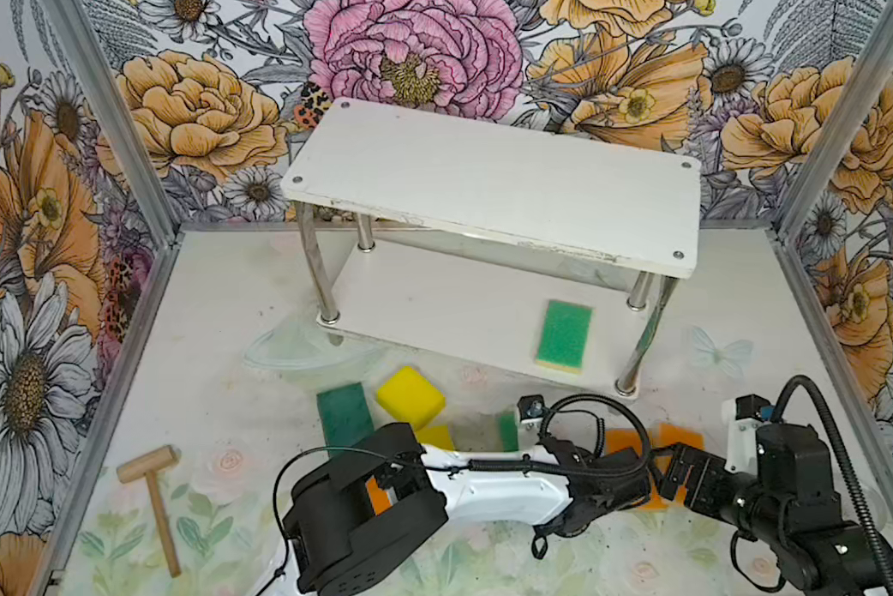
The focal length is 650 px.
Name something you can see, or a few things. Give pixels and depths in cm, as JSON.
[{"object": "small wooden mallet", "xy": [132, 467], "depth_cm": 91.4}]
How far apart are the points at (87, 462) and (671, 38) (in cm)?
110.3
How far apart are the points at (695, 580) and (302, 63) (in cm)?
93.7
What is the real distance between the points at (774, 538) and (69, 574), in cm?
84.2
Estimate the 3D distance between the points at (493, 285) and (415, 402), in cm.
23.9
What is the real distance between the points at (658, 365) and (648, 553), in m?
0.30
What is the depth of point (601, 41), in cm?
100.8
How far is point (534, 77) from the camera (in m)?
1.05
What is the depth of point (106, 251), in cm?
107.7
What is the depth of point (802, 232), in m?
1.25
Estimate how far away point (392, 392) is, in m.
1.00
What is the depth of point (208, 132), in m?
1.13
